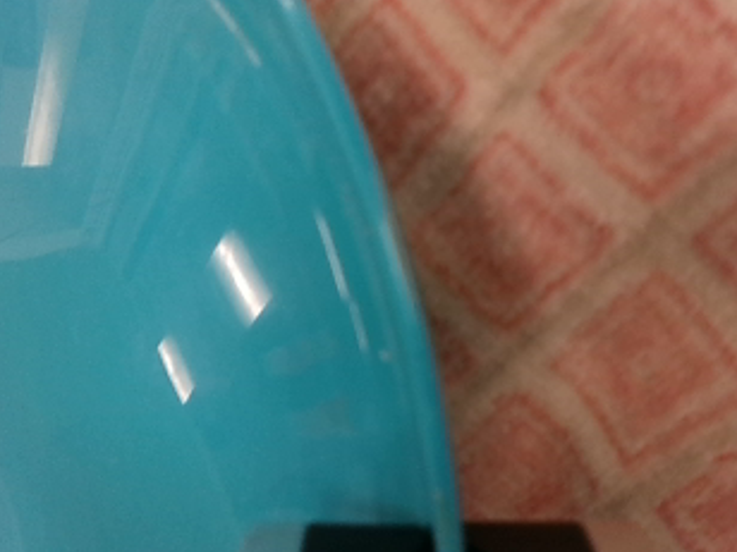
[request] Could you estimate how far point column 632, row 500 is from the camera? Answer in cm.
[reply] approximately 8.2 cm
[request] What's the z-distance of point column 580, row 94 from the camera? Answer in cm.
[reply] approximately 7.7 cm
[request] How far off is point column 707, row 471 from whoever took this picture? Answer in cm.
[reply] approximately 7.8 cm
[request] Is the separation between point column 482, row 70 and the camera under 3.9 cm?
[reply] nope
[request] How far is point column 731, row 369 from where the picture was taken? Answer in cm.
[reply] approximately 7.5 cm
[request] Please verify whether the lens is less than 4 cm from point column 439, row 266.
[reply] nope
